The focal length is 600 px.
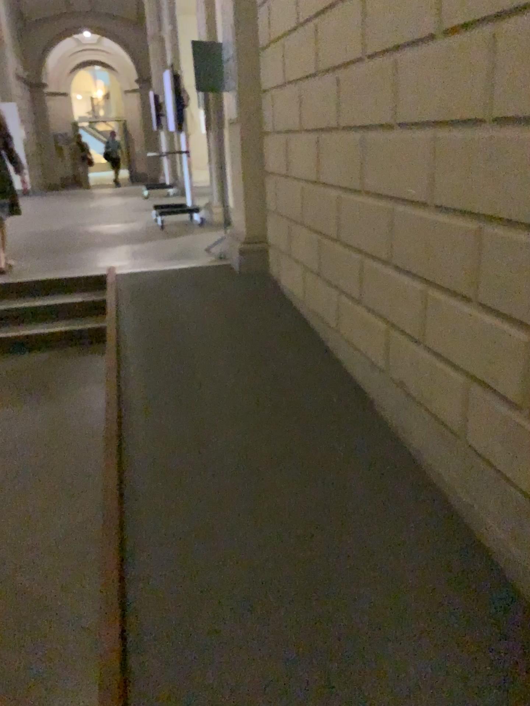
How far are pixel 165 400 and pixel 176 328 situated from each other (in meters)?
0.94

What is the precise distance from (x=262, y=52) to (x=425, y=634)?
402cm

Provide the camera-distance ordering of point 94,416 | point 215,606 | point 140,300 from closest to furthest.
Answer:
point 215,606
point 94,416
point 140,300

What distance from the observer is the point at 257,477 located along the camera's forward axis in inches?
96.6

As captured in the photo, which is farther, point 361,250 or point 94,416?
point 94,416

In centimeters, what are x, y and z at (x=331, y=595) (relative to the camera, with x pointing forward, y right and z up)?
(188, 21, -79)

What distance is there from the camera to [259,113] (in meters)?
4.67

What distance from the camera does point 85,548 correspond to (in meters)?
2.25

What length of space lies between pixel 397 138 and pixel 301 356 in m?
1.45

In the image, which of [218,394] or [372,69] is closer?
[372,69]

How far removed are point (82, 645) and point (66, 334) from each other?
3.19m

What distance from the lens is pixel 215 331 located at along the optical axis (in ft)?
12.6

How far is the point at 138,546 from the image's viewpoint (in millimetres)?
2105

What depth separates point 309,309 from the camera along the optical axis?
3908mm

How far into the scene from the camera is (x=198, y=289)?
181 inches

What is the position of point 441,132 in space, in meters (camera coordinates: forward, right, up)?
(2.05, 0.61, 0.73)

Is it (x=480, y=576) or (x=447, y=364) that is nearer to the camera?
(x=480, y=576)

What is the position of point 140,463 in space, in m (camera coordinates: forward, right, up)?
(2.56, -0.53, -0.51)

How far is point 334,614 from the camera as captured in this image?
5.96 ft

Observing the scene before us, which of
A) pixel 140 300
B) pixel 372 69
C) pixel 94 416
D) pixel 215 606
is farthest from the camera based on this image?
pixel 140 300

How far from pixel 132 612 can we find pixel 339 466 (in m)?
1.03

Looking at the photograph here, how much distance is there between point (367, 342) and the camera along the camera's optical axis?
2.99 metres

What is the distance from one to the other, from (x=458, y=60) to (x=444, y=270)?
689 mm
